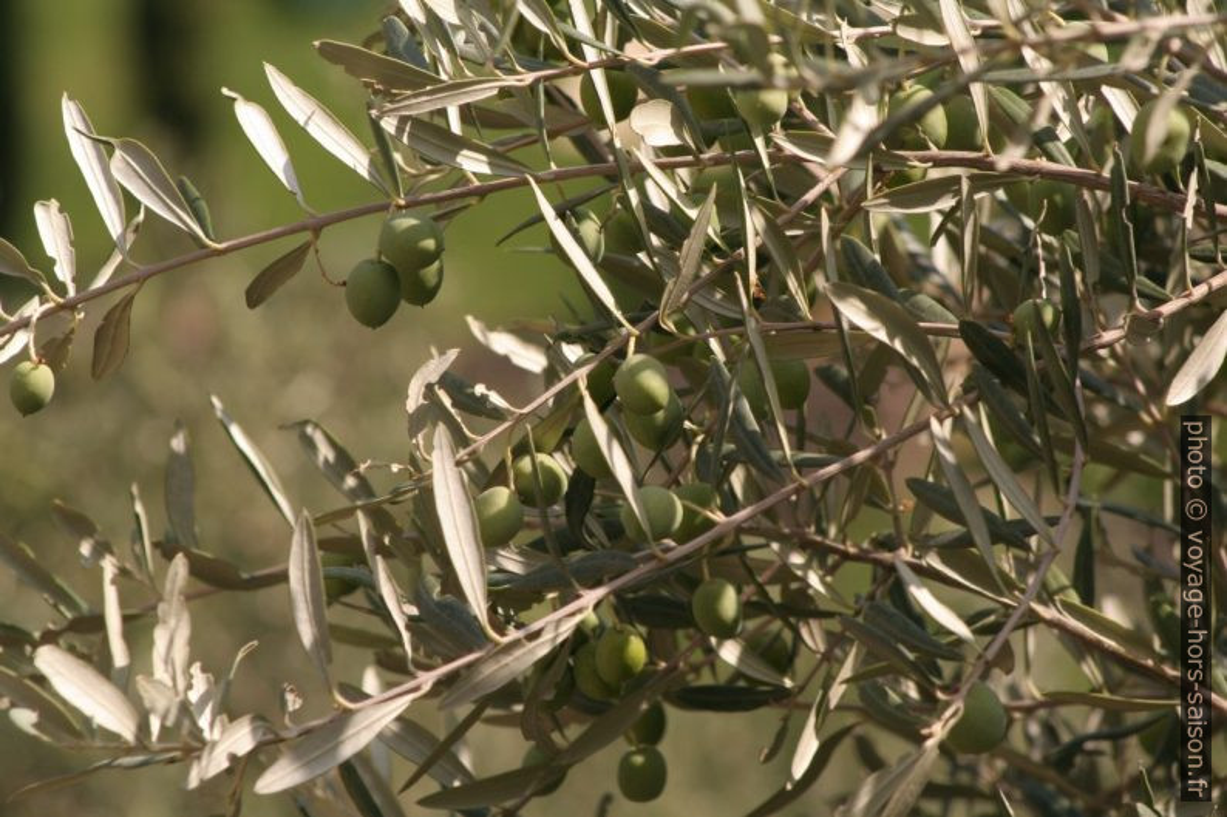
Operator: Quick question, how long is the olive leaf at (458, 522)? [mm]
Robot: 57 millimetres.
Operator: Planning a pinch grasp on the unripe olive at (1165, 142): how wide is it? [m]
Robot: 0.017 metres.
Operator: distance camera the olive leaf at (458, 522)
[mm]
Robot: 652 millimetres.
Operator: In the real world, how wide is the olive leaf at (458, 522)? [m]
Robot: 0.010 metres.
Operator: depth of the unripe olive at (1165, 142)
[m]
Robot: 0.662 metres.
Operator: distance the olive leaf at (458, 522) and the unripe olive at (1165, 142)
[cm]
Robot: 22.7 centimetres.
